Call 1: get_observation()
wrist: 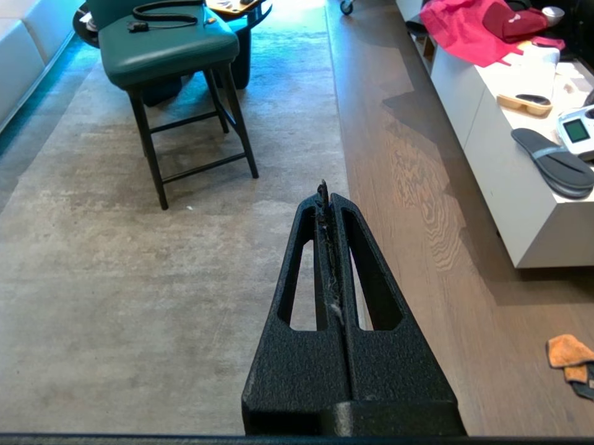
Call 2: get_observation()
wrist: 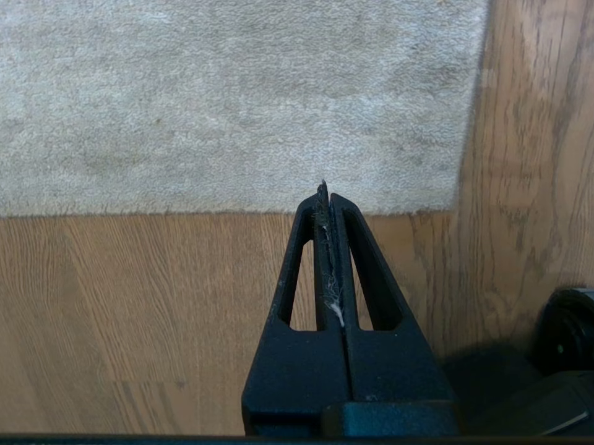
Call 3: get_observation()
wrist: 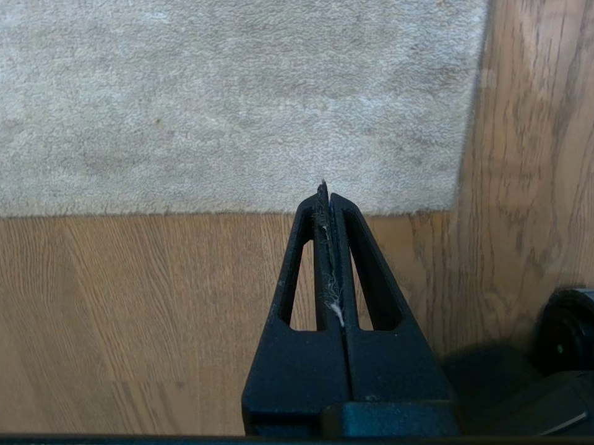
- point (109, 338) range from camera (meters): 0.58
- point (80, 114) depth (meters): 0.44
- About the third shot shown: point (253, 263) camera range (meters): 0.52
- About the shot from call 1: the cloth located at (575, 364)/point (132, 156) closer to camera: cloth located at (575, 364)
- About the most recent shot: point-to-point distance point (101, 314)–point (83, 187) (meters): 0.20
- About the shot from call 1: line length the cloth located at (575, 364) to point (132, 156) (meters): 1.86
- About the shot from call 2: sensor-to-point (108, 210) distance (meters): 0.49
